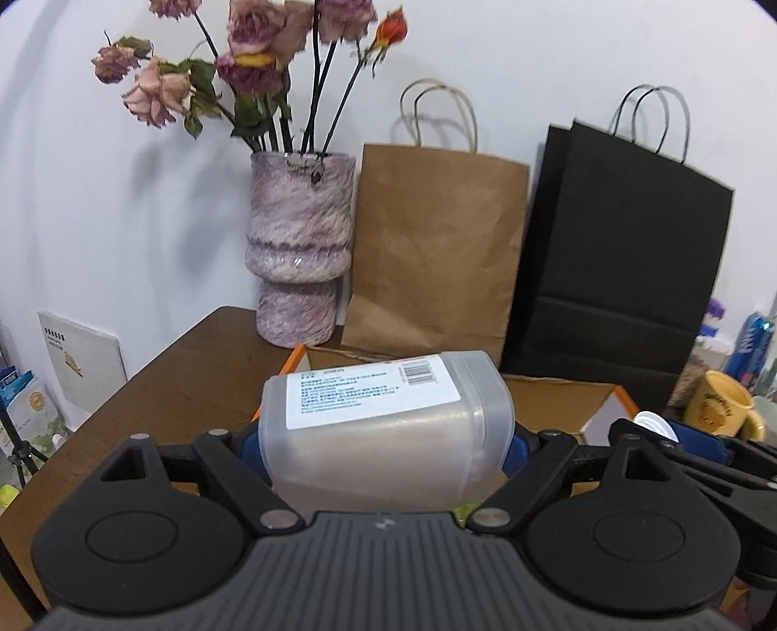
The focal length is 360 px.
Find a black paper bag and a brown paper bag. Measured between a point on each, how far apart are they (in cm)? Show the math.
Black paper bag: pixel (616, 253), depth ≈ 34.0 cm
Brown paper bag: pixel (437, 253), depth ≈ 42.0 cm
Difference across the image ≈ 19.6 cm
Depth difference = 42.0 - 34.0 = 8.0 cm
Total distance = sqrt(difference across the image^2 + depth difference^2) = sqrt(19.6^2 + 8.0^2) = 21.2 cm
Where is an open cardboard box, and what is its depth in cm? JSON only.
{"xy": [549, 403], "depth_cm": 33.8}
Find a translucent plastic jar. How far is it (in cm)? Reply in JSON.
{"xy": [386, 427], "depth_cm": 9.8}
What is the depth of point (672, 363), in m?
0.369
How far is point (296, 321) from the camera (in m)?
0.437
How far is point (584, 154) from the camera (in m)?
0.309
